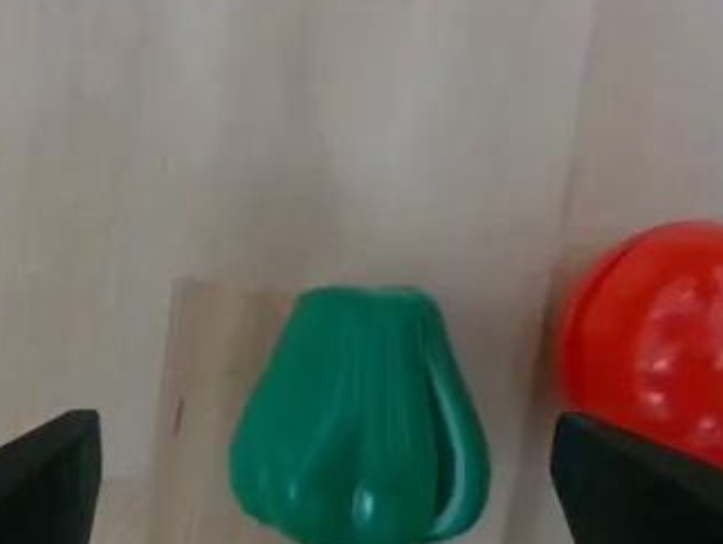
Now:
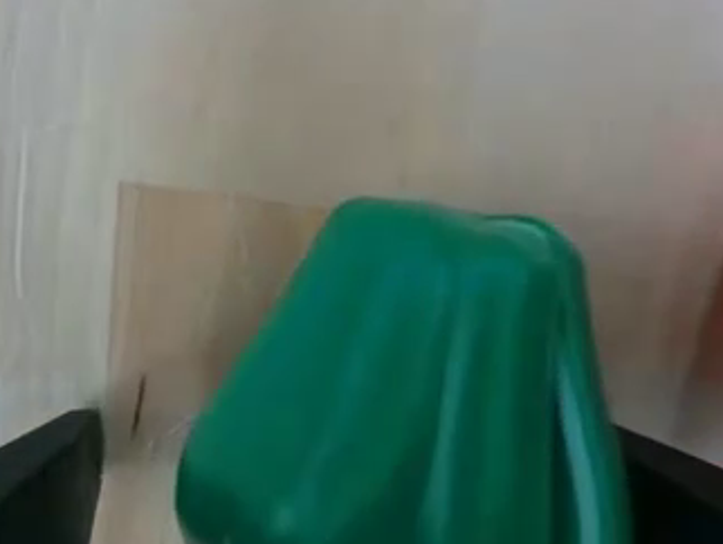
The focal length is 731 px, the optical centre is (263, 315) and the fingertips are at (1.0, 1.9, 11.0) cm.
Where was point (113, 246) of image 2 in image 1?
[166, 318]
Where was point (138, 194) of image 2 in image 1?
[183, 285]
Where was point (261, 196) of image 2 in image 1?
[260, 284]
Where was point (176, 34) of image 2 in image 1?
[206, 194]
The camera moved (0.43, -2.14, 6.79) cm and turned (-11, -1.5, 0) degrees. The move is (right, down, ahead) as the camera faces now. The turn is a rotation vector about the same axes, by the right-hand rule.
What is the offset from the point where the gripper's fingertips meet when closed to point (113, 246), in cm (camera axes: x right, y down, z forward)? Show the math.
Same point in image 1: (166, 318)
Lens distortion: small
Without the rotation = (166, 318) rotated by (11, 1.5, 0) degrees = (184, 176)
Disparity in x = 184 − 113 = 71 px
Pixels from centre = 184 − 263 = -79 px
Depth = (focal length × move right − pixels from centre × move ahead) / disparity = (731 × 0.43 − (-79) × 6.79) / 71 = (314.33 − (-536.41)) / 71 = 850.74 / 71 = 12.0 cm
Right of the camera = (x − centre x) × depth / focal length = (113 − 263) × 12.0 / 731 = -2.5 cm
Down from the camera = (y − centre y) × depth / focal length = (246 − 315) × 12.0 / 731 = -1.1 cm
Offset = (right, down, depth) − fingertips = (-2.5, -1.1, 12.0) − (1.0, 1.9, 11.0) = (-3.5, -3.0, 1.0) cm
Is that point where the fingertips would close? no
